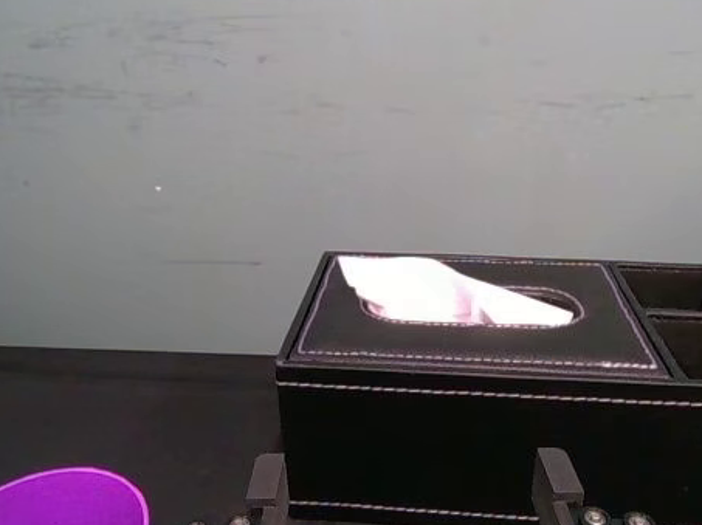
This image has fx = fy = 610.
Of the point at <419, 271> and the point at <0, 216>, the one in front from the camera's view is the point at <419, 271>.
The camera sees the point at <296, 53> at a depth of 60.6cm.
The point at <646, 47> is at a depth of 56.3cm.
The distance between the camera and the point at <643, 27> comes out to 55.7cm.
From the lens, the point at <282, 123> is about 63.7cm away.
